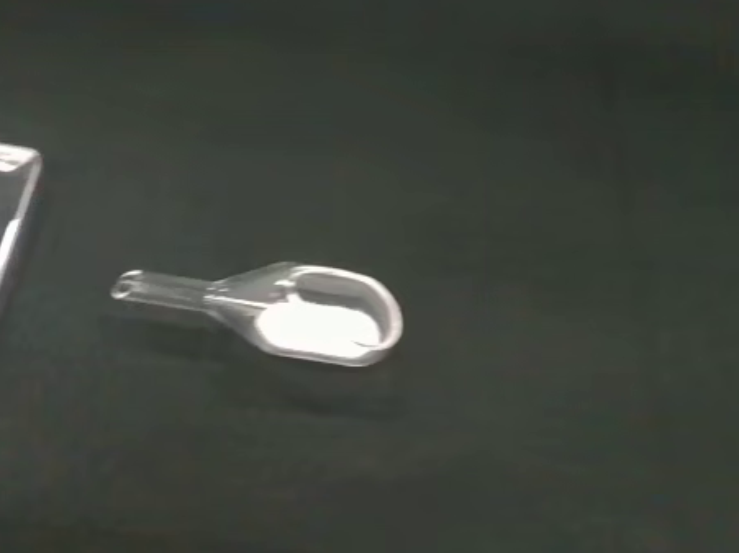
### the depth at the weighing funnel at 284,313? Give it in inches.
14.9 in

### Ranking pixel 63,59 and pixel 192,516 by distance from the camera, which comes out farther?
pixel 63,59

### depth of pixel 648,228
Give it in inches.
18.0 in

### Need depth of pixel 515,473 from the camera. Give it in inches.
14.6 in

